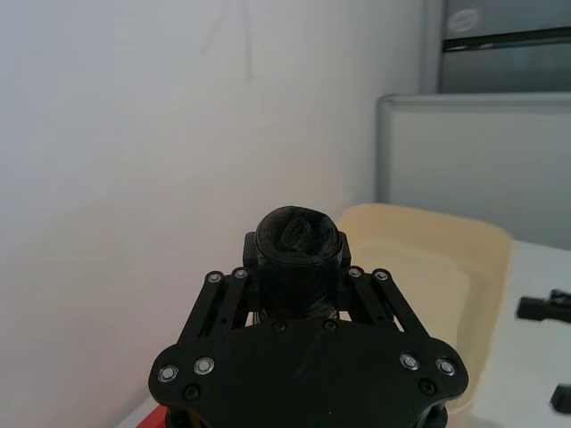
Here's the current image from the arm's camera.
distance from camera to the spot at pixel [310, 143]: 23.1 inches
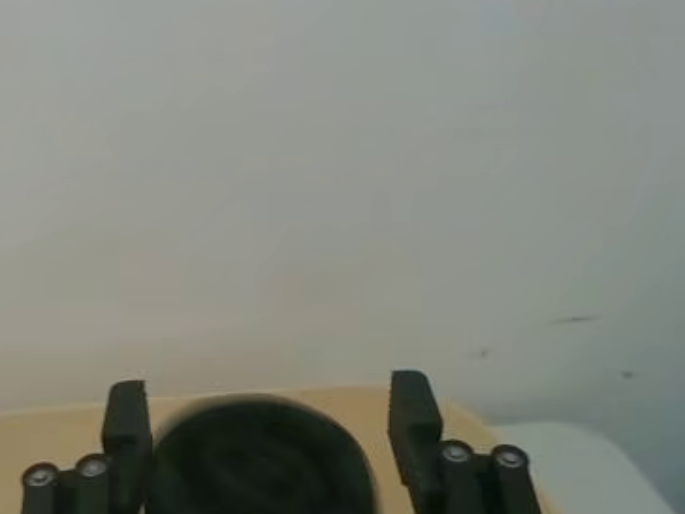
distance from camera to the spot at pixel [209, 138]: 12.1 inches
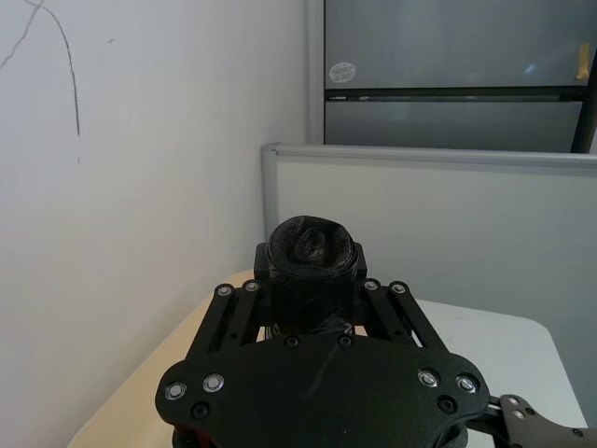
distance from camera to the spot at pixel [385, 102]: 38.4 inches
